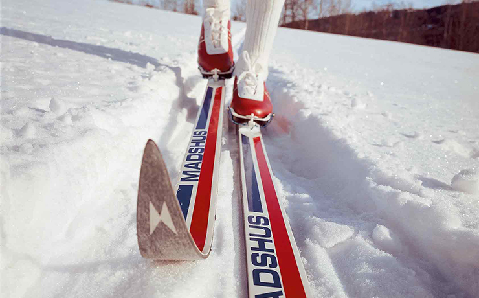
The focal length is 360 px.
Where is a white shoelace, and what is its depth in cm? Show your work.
Pixel: (249, 75)
Opposite edges: (246, 51), (250, 93)
Span in pixels = sqrt((250 - 246)^2 + (93 - 51)^2) = 42 px
Real span ≈ 9.8 cm
Depth = focal length * real span / span in pixels = 360 * 9.8 / 42 = 84.0 cm
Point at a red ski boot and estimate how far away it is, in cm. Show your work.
Pixel: (250, 94)
Opposite edges: (246, 51), (253, 120)
Span in pixels = sqrt((253 - 246)^2 + (120 - 51)^2) = 69 px
Real span ≈ 15.7 cm
Depth = focal length * real span / span in pixels = 360 * 15.7 / 69 = 81.9 cm
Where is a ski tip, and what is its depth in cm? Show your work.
Pixel: (161, 213)
Opposite edges: (147, 142), (171, 258)
Span in pixels = sqrt((171 - 147)^2 + (258 - 142)^2) = 118 px
Real span ≈ 12.6 cm
Depth = focal length * real span / span in pixels = 360 * 12.6 / 118 = 38.4 cm
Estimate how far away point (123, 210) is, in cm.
50.3
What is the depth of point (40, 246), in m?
0.417
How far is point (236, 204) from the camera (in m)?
0.567
